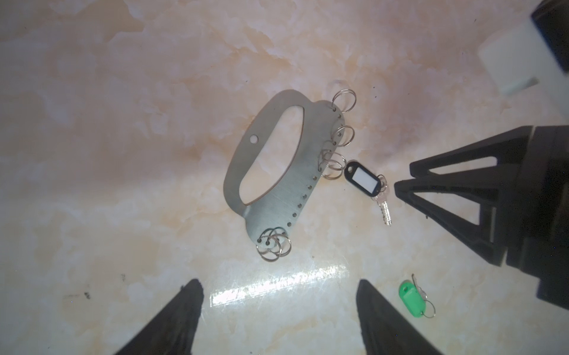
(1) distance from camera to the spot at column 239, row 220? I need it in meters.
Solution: 0.185 m
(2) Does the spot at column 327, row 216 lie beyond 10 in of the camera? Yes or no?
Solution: no
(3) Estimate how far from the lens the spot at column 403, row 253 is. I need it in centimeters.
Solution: 24.0 cm
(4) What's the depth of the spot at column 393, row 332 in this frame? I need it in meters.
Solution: 0.065 m
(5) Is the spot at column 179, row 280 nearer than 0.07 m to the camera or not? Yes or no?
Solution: no
